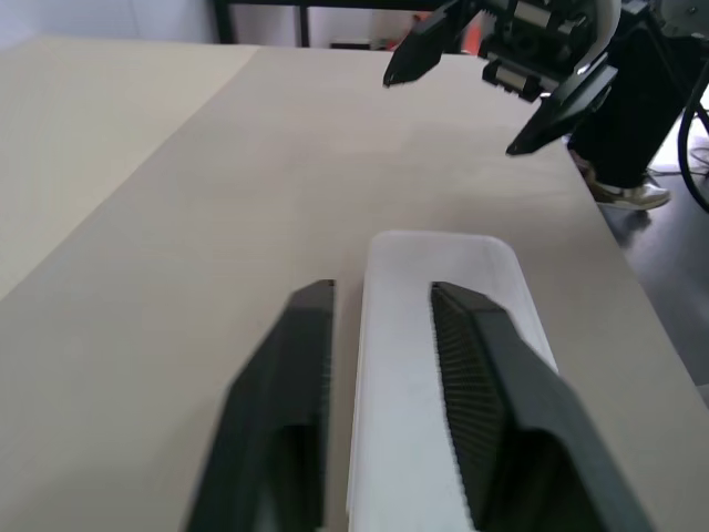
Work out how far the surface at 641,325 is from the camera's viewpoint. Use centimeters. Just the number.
27.5
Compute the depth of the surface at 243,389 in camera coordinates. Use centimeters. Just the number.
6.6
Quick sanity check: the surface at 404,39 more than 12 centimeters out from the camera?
Yes
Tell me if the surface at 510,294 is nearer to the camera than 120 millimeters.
No
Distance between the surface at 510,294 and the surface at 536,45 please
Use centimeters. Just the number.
14.2
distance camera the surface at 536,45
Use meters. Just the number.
0.245
